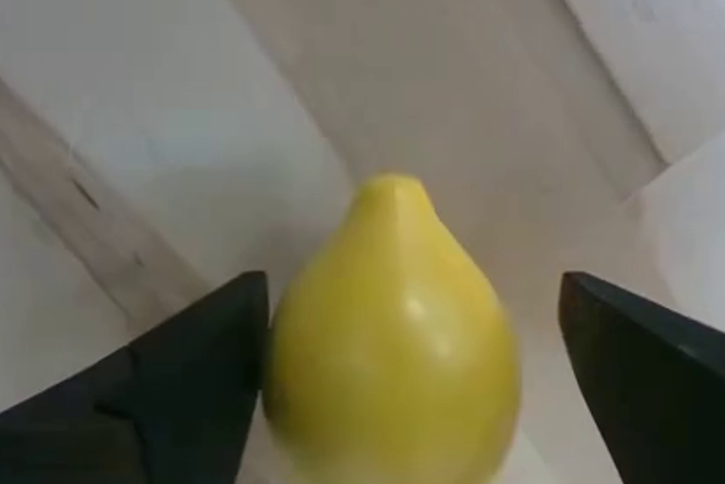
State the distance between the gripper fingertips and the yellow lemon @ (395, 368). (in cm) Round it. approx 3 cm
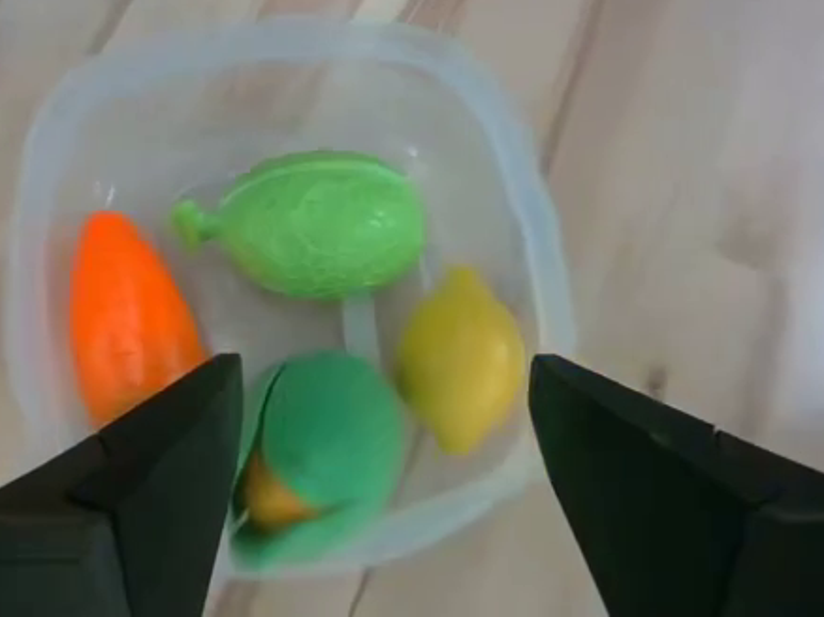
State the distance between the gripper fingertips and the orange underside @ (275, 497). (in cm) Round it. approx 7 cm
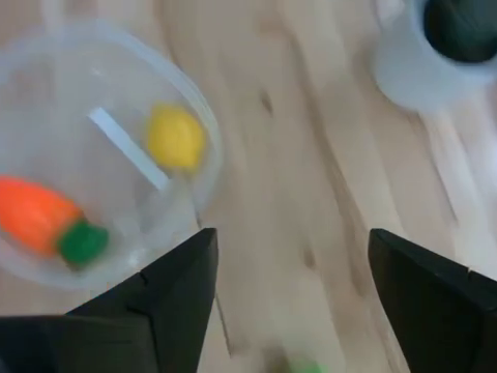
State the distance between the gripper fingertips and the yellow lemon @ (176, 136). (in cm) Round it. approx 17 cm
